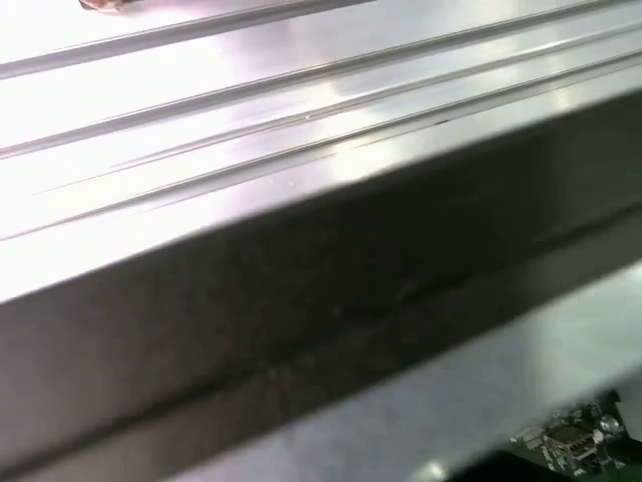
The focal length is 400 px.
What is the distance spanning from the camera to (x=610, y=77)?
0.766 ft

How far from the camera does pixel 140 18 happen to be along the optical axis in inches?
7.65

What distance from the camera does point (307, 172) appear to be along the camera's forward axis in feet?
0.641

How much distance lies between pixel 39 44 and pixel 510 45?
0.246m

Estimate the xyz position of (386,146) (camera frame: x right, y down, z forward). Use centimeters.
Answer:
(3.5, -5.1, 20.5)

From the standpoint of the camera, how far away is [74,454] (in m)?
0.143

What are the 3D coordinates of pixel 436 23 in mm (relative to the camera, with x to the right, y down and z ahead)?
(66, -125, 222)

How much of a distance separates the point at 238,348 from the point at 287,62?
0.472 feet

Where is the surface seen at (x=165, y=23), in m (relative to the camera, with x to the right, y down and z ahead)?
(-0.077, -0.110, 0.196)

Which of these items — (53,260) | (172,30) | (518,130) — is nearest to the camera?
(53,260)

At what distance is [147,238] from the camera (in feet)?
0.580

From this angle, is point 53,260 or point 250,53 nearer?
point 53,260

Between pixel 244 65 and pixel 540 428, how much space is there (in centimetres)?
22.6

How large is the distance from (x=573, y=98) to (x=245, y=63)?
7.32 inches

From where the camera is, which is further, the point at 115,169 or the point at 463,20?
the point at 463,20

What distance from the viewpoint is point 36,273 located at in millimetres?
167

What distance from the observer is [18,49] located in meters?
0.182

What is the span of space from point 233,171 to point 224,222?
2.6 centimetres

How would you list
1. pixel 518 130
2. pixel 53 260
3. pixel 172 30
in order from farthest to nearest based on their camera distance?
1. pixel 518 130
2. pixel 172 30
3. pixel 53 260

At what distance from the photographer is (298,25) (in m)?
0.209

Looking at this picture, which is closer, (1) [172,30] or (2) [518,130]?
(1) [172,30]

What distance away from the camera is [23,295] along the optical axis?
0.536ft

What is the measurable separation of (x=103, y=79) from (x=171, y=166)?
54mm
